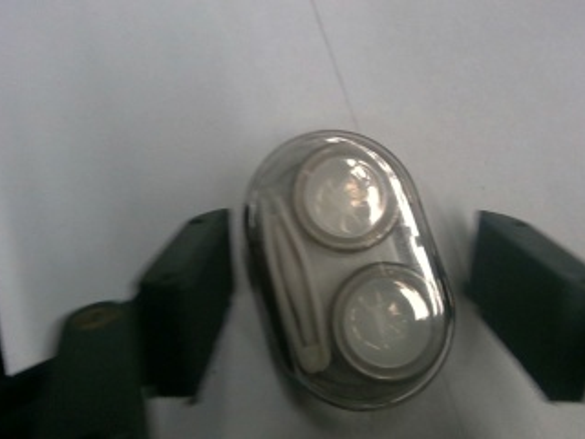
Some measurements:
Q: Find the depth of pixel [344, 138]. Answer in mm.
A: Approx. 96 mm.
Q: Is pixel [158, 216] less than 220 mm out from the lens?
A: Yep.
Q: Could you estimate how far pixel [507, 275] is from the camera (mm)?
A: Approx. 75 mm.
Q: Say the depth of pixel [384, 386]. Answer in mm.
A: Approx. 84 mm.
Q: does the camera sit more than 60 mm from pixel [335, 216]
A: Yep.
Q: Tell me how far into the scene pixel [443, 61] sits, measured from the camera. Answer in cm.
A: Approx. 11.4 cm.
